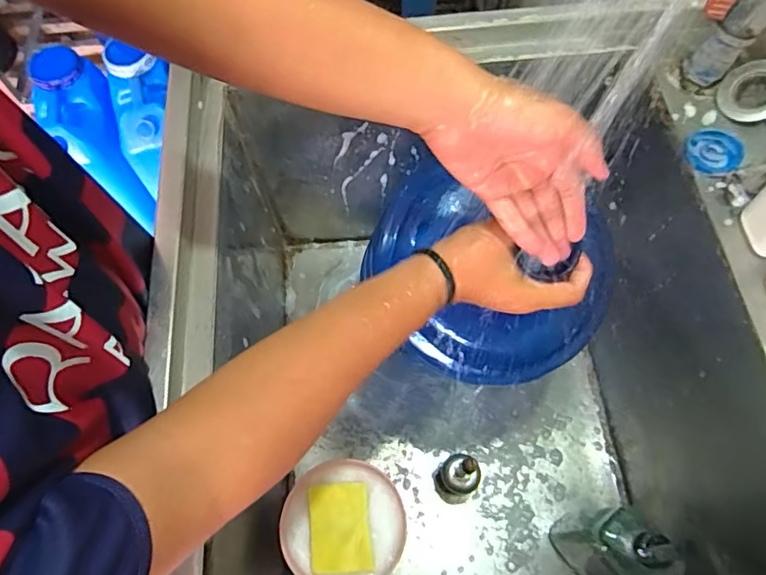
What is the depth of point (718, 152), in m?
0.56
